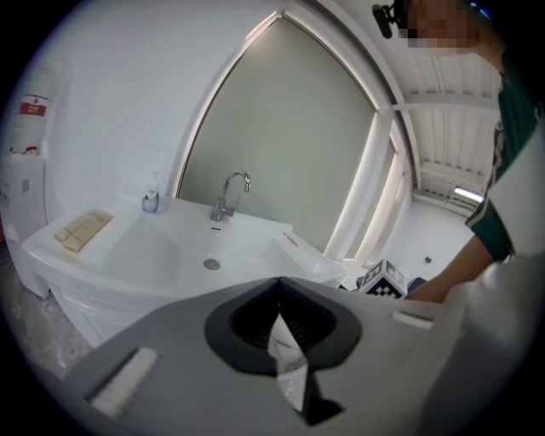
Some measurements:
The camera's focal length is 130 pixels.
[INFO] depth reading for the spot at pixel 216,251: 549 mm
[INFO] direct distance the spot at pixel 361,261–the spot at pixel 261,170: 2183 mm
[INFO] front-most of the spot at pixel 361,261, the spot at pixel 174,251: The spot at pixel 174,251
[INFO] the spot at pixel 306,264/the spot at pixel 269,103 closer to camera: The spot at pixel 306,264
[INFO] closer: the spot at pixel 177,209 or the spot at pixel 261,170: The spot at pixel 177,209
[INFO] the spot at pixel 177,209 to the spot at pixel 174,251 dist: 187 mm
